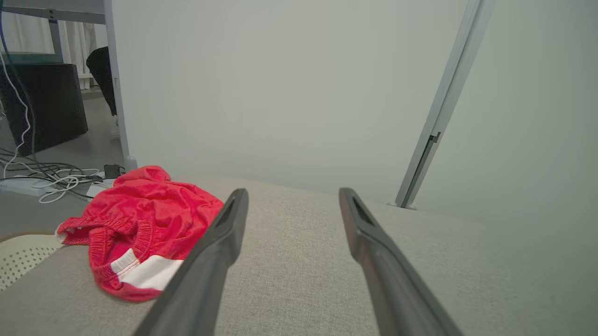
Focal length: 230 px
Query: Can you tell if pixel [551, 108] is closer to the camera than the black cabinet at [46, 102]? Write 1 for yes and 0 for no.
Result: 1
